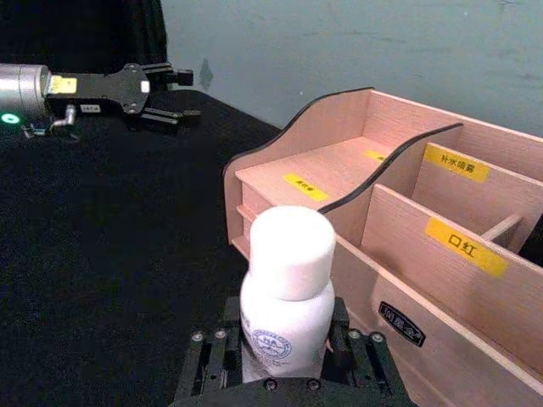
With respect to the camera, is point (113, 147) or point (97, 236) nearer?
point (97, 236)

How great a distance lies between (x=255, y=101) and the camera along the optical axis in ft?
2.27

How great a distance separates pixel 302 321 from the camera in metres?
0.13

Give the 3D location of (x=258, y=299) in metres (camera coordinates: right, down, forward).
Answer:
(-0.004, 0.038, 0.131)

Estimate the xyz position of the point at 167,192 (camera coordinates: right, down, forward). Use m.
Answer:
(-0.134, -0.014, 0.439)

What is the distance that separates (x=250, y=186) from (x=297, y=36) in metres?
0.36

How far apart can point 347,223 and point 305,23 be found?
390 mm

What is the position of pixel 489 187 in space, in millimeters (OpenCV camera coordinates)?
(159, -11, 238)

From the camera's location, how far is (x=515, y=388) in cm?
14.5

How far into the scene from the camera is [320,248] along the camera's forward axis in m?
0.12

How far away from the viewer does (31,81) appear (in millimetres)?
319

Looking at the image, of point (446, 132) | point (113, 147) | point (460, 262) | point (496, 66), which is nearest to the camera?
point (460, 262)

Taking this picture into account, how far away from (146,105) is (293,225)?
0.948ft

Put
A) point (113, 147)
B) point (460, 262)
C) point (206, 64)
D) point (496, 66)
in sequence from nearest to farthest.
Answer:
point (460, 262) < point (496, 66) < point (113, 147) < point (206, 64)

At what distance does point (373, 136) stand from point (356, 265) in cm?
21.4

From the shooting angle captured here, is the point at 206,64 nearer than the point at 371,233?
No

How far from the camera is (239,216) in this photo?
0.34 metres

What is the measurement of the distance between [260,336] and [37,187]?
1.463 ft

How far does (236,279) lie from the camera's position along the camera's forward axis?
311mm

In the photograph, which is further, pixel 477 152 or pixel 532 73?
pixel 532 73

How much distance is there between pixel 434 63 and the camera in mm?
379

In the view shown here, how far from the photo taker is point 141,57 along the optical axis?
920 millimetres

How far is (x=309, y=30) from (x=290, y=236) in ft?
1.59
